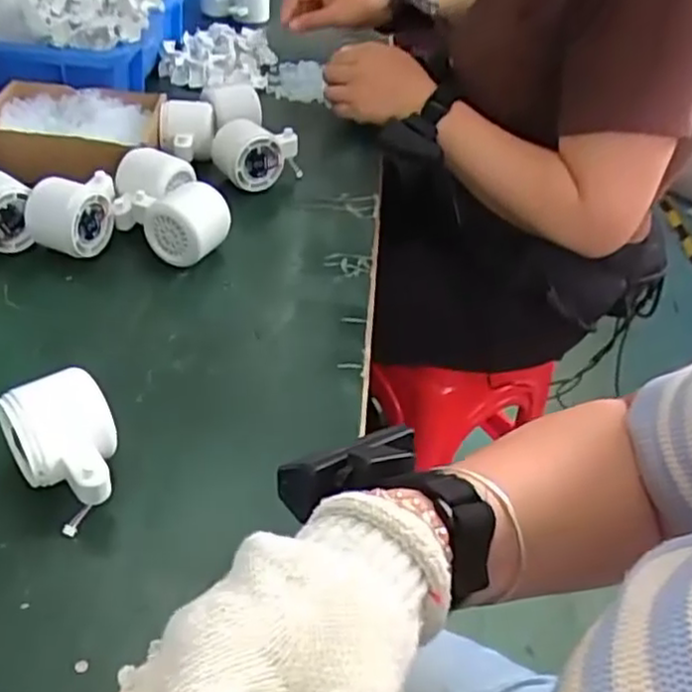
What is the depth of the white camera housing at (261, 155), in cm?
68.3
